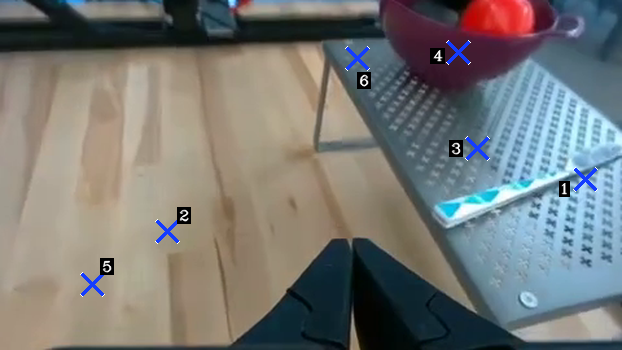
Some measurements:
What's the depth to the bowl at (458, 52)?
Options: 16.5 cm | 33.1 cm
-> 33.1 cm
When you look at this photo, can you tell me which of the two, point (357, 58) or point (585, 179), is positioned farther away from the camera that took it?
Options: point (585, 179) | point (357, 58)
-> point (357, 58)
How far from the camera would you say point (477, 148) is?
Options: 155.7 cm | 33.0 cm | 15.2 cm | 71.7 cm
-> 33.0 cm
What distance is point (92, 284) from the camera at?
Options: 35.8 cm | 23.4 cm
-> 35.8 cm
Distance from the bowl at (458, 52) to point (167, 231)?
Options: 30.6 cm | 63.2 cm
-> 30.6 cm
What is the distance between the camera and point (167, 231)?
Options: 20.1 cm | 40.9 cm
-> 40.9 cm
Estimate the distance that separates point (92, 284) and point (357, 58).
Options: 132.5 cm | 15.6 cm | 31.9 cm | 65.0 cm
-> 31.9 cm
